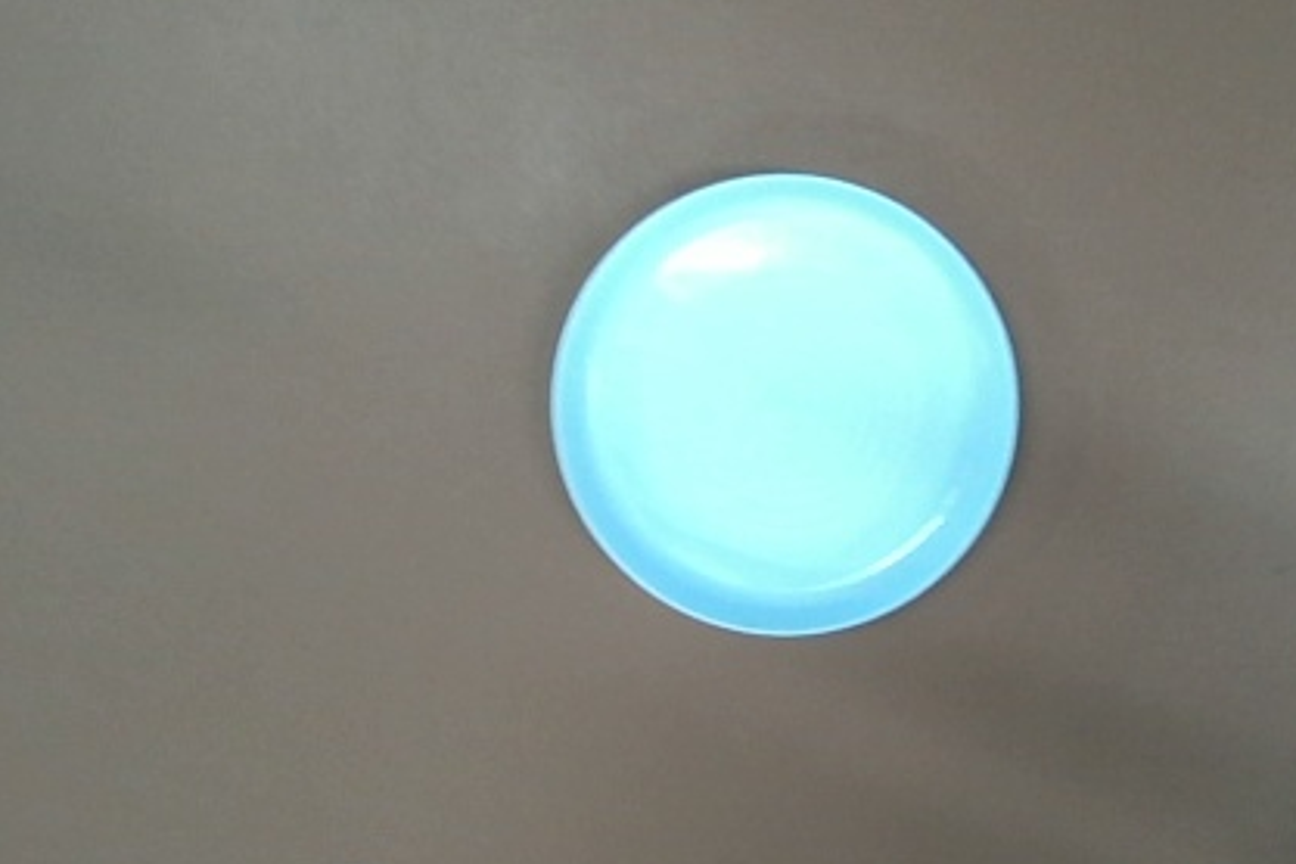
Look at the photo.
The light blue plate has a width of 0.188 m.
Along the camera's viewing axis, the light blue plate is 0.496 m out.
